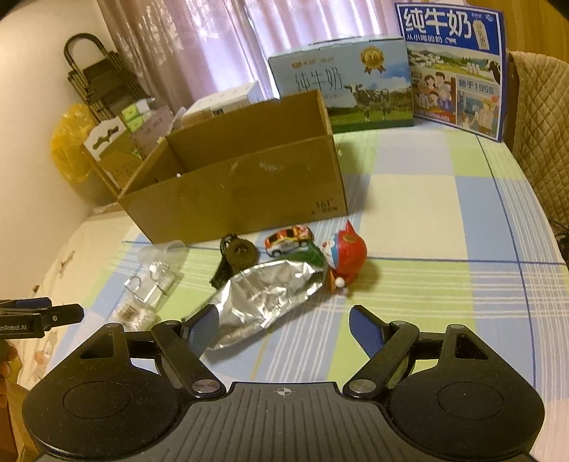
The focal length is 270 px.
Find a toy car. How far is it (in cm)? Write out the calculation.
Pixel: (291, 238)
Endpoints: (265, 248), (311, 231)
Span in pixels = √((311 - 265)² + (248 - 231)²) = 49 px
Physical span ≈ 6.4 cm
Distance from the camera = focal length × physical span / span in pixels = 270 × 6.4 / 49 = 35.3 cm
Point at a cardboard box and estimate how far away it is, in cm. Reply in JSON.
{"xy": [255, 167], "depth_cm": 31.1}
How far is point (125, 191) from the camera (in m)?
0.368
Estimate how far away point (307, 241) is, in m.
0.346
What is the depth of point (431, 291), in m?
0.256
